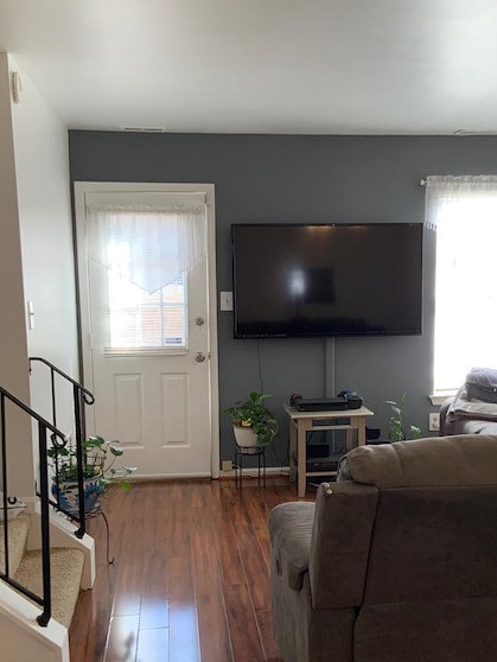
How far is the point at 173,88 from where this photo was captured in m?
4.24

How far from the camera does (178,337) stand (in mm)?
5604

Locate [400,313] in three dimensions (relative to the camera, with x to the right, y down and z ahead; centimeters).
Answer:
(114, -13, 561)

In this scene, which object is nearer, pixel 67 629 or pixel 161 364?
pixel 67 629

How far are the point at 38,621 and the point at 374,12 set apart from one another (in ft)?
8.52

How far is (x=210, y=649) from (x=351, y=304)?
122 inches

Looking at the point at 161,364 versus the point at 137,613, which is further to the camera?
the point at 161,364

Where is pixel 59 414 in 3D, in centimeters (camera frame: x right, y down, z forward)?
(-111, 50, 449)

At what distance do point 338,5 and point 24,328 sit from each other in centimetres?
197

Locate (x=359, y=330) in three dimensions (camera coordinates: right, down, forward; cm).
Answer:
(83, 0, 557)

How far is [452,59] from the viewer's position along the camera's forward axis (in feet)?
12.0

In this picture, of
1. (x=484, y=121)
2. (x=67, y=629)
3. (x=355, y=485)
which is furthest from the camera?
(x=484, y=121)

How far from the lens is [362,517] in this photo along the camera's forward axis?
2.13m

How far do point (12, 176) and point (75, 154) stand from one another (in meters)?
1.96

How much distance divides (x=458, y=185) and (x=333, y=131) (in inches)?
40.5

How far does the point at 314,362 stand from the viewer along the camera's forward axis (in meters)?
5.67

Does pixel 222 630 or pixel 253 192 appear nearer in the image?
pixel 222 630

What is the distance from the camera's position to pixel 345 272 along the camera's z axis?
5534mm

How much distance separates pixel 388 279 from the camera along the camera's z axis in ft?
18.3

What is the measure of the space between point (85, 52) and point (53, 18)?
1.56 feet

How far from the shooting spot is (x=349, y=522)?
214cm

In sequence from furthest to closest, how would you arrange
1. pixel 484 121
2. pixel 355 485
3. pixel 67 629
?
1. pixel 484 121
2. pixel 67 629
3. pixel 355 485

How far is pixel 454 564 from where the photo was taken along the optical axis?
87.8 inches
